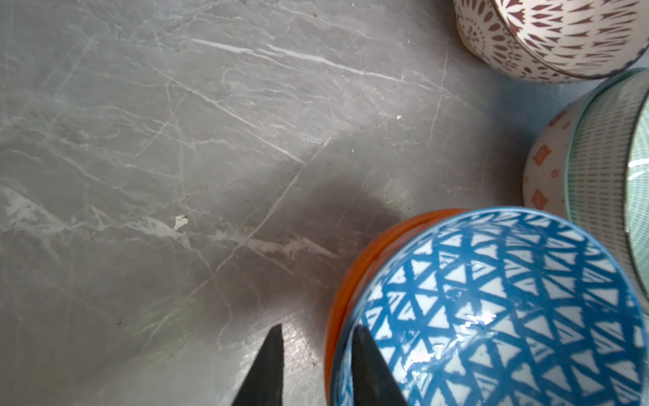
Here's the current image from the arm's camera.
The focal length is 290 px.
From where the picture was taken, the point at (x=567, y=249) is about 4 in away.
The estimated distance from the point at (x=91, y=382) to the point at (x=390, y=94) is 8 in.
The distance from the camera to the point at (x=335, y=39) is 7 in.
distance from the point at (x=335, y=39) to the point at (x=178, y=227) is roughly 5 in
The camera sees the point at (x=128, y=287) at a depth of 6 in.
